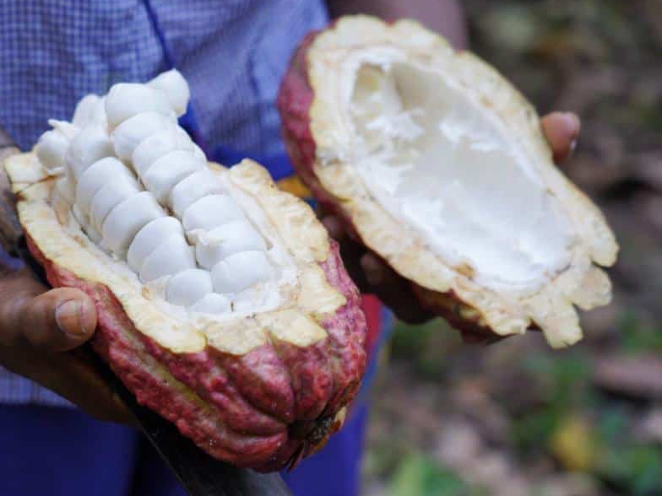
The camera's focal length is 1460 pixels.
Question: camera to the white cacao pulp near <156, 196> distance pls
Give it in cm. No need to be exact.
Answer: 58 cm

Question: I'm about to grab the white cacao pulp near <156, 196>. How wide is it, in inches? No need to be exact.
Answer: 2 in

